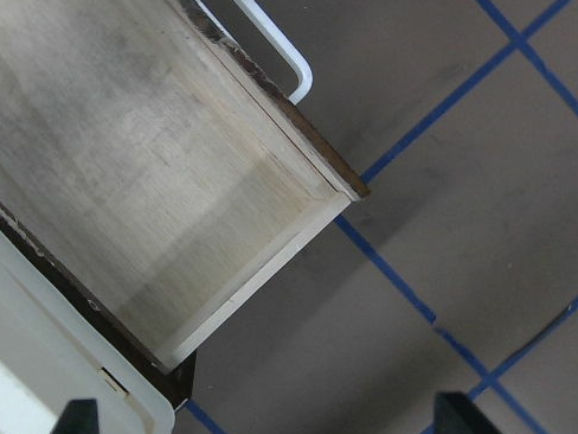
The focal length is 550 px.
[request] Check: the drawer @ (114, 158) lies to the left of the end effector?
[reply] Yes.
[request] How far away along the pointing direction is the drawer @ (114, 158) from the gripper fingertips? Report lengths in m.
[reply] 0.264 meters.
